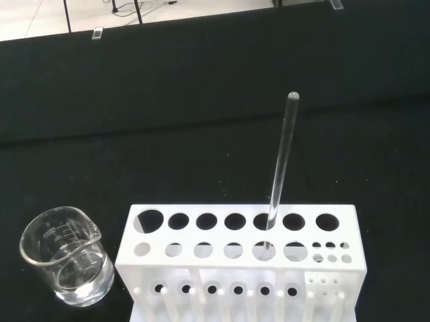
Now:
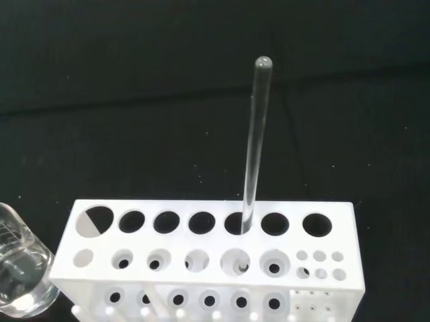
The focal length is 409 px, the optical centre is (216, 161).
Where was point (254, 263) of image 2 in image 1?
[279, 251]
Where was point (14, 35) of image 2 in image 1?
[54, 71]
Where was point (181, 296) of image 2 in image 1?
[214, 287]
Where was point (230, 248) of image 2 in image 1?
[259, 241]
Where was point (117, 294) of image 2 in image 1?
[160, 286]
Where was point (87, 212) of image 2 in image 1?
[139, 215]
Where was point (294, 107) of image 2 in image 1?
[302, 133]
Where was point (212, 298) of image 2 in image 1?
[240, 288]
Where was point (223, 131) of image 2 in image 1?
[242, 153]
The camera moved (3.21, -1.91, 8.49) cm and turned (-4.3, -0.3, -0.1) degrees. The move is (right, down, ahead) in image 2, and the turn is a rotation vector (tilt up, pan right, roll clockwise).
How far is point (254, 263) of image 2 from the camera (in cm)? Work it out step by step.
Match in image 1: (279, 251)
Lens distortion: small
Without the rotation = (279, 251) rotated by (4.3, 0.3, 0.1) degrees = (280, 219)
Disparity in y = 219 - 263 = -44 px
Pixels from centre = 219 - 161 = 58 px
Depth = (focal length * move down - pixels from centre * move ahead) / disparity = (409 * (-1.91) - 58 * 8.49) / (-44) = (-781.19 - 492.42) / (-44) = -1273.61 / (-44) = 28.9 cm
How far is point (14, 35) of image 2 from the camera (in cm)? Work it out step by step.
Match in image 1: (54, 71)
Lens distortion: small
Without the rotation = (54, 71) rotated by (4.3, 0.3, 0.1) degrees = (53, 38)
Disparity in x = 53 - 14 = 39 px
Pixels from centre = 53 - 216 = -163 px
Depth = (focal length * move right - pixels from centre * move ahead) / disparity = (409 * 3.21 - (-163) * 8.49) / 39 = (1312.89 - (-1383.87)) / 39 = 2696.76 / 39 = 69.1 cm
